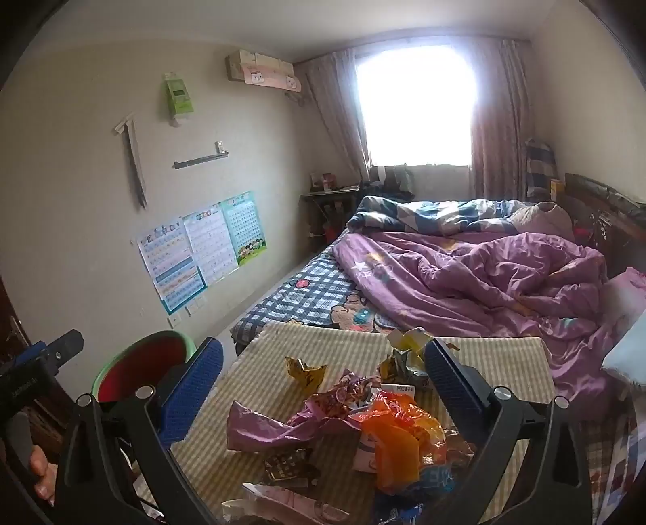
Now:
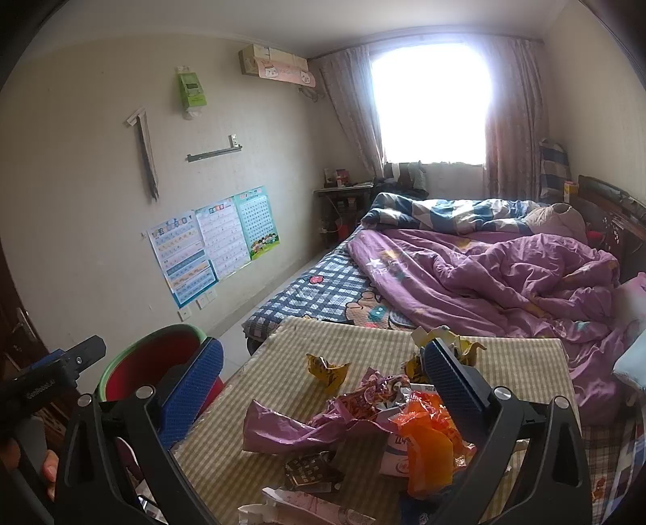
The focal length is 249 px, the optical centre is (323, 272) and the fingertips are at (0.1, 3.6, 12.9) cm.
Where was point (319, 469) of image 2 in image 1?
[296, 465]
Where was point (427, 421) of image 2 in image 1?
[390, 419]
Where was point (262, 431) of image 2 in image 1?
[243, 430]
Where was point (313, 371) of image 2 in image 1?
[292, 373]
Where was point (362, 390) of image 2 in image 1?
[333, 390]
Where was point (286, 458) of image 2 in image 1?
[266, 455]
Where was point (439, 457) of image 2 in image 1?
[405, 454]
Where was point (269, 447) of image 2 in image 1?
[250, 445]
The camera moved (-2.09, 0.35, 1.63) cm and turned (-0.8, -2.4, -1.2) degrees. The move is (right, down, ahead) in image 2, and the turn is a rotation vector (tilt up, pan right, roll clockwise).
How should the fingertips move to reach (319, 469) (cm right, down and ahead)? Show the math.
Match in image 1: (296, 465)
Lens distortion: too large to triangulate
Depth by eye ≈ 19.3 cm
Right of the camera ≈ -0.3 cm
Down from the camera ≈ 20.0 cm
Offset = (right, down, depth) − fingertips = (-0.3, 20.0, 19.3) − (0.1, 3.6, 12.9) = (-0.4, 16.4, 6.4) cm
Between the fingers? no
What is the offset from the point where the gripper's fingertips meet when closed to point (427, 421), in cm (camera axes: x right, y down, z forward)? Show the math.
Match in image 1: (390, 419)
Lens distortion: too large to triangulate
Depth by eye ≈ 14.7 cm
Right of the camera ≈ 7.6 cm
Down from the camera ≈ 10.9 cm
Offset = (right, down, depth) − fingertips = (7.6, 10.9, 14.7) − (0.1, 3.6, 12.9) = (7.5, 7.3, 1.8) cm
Between the fingers? no
